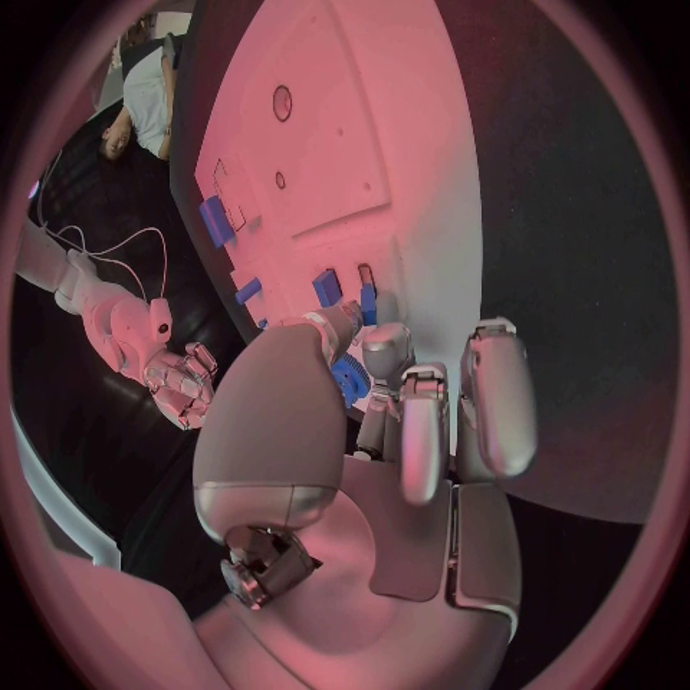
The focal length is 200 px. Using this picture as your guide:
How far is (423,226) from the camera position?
100 millimetres

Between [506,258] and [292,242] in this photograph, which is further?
[292,242]

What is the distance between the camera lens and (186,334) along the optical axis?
0.997 meters

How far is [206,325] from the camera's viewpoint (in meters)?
1.081

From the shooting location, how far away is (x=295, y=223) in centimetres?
15.3

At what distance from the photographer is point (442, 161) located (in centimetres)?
7.4

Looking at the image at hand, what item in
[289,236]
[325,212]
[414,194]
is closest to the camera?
[414,194]

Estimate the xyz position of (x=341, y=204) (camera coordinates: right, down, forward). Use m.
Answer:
(-0.005, -0.075, 0.116)

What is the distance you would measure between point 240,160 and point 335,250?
14.1 cm

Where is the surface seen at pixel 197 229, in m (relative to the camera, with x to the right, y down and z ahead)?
(-0.373, -0.233, 0.365)

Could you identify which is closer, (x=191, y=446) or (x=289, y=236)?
(x=289, y=236)

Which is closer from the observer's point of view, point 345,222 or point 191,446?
point 345,222

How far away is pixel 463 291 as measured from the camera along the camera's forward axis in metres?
0.106

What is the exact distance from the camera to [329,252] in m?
0.148

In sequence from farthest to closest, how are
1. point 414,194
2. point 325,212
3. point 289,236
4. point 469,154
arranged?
1. point 289,236
2. point 325,212
3. point 414,194
4. point 469,154

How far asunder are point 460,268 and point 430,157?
0.052m

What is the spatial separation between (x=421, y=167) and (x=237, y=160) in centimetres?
18.6

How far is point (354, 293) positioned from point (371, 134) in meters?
0.095

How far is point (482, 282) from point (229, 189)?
246mm

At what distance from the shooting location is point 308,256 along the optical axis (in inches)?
6.60

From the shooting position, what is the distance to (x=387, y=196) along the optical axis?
0.099 m

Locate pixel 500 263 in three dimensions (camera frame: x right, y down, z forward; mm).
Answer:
(83, -36, 83)
